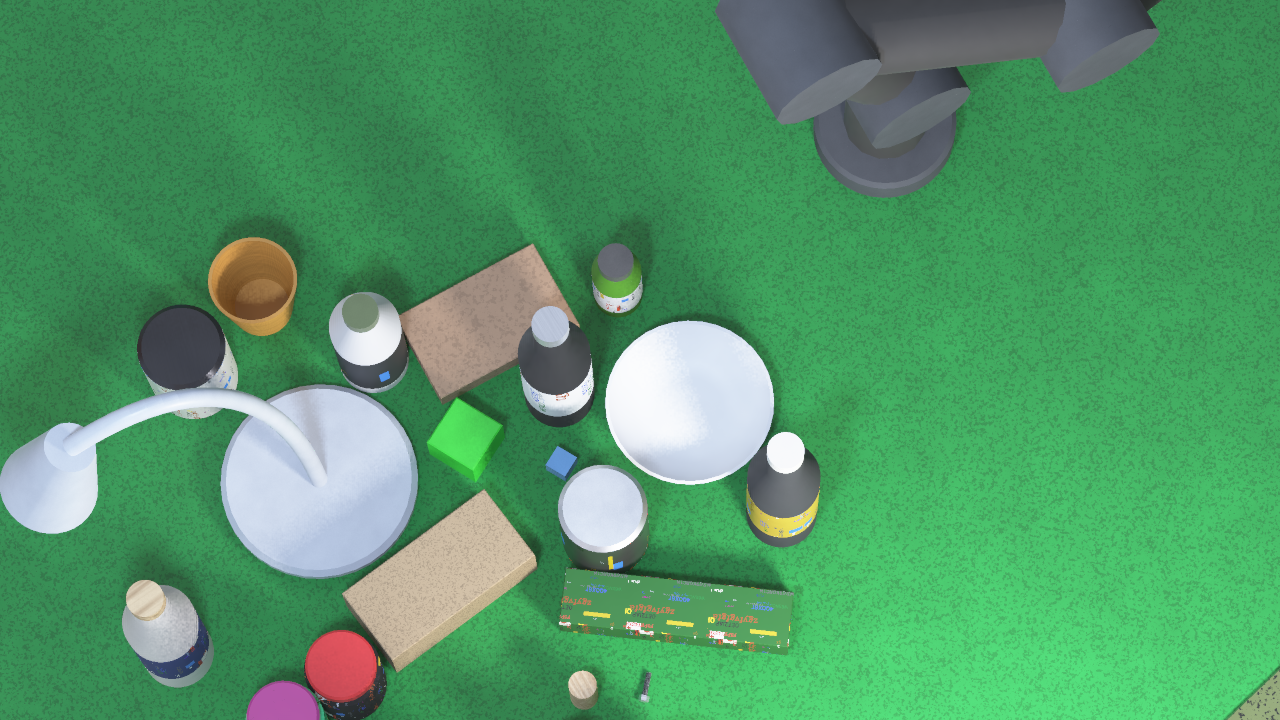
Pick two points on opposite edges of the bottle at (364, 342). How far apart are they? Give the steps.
True size: about 5.7 cm
Edges: (335, 351), (402, 333)
Apparent size = sqrt((402 - 335)^2 + (351 - 333)^2) = 69 px
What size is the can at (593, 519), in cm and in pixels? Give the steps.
True size: about 7.3 cm
Edges: (559, 519), (648, 519)
Apparent size = 648 - 559 = 89 px
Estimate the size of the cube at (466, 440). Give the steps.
True size: about 5.2 cm
Edges: (439, 423), (492, 456)
Apparent size = sqrt((492 - 439)^2 + (456 - 423)^2) = 62 px
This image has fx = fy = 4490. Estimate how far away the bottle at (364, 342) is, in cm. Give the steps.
Depth = focal length * true size / apparent size = 4490 * 5.7 / 69 = 370.9 cm
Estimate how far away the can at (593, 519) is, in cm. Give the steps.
Depth = focal length * true size / apparent size = 4490 * 7.3 / 89 = 368.3 cm
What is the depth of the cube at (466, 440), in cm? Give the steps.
Depth = focal length * true size / apparent size = 4490 * 5.2 / 62 = 376.6 cm
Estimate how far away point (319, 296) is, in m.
3.86
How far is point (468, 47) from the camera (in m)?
3.91
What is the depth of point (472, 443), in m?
3.78
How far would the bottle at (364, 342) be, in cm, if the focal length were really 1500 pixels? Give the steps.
Depth = focal length * true size / apparent size = 1500 * 5.7 / 69 = 123.9 cm
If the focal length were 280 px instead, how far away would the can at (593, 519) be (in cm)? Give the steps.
Depth = focal length * true size / apparent size = 280 * 7.3 / 89 = 23.0 cm
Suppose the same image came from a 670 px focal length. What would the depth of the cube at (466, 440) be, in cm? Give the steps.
Depth = focal length * true size / apparent size = 670 * 5.2 / 62 = 56.2 cm
